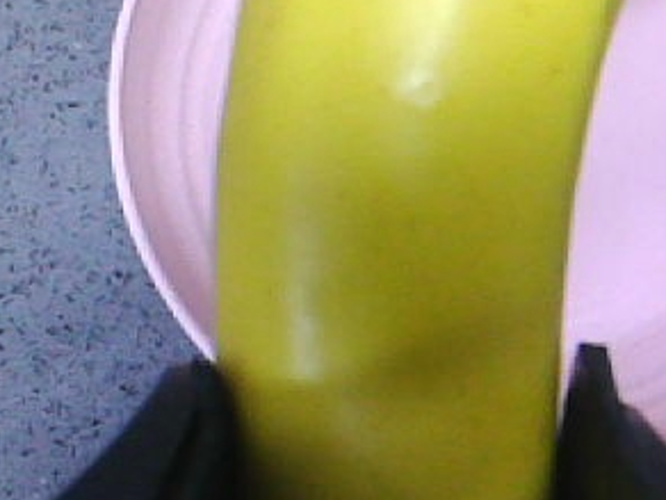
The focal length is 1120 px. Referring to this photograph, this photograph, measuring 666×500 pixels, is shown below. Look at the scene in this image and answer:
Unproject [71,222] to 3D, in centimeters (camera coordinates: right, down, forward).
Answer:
(-6.8, -0.7, 29.7)

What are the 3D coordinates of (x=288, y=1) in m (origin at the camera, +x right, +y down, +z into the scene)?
(-0.004, -0.024, 0.106)

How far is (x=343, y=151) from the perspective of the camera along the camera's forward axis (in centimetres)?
10.3

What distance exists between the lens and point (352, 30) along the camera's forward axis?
0.336 ft

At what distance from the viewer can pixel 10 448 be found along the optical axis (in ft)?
0.93

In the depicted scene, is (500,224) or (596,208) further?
(596,208)

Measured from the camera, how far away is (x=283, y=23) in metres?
0.11

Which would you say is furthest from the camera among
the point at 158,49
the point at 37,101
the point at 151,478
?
the point at 37,101

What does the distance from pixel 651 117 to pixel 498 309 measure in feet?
0.66

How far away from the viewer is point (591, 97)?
0.364 feet

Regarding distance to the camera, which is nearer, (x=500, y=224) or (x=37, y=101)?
(x=500, y=224)

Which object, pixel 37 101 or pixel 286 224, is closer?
pixel 286 224

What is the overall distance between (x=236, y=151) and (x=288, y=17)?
15 millimetres

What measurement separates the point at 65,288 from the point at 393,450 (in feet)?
0.66

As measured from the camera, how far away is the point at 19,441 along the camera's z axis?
0.28 m

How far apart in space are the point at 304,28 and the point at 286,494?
0.05m

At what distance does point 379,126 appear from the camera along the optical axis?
10.2 centimetres

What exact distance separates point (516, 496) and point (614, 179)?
18.9cm

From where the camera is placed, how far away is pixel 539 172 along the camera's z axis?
107mm

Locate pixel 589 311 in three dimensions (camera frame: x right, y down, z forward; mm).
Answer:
(65, 16, 280)

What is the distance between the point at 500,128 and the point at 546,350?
0.02 m

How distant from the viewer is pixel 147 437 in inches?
4.04

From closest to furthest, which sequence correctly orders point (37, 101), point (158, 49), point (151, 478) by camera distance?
point (151, 478), point (158, 49), point (37, 101)
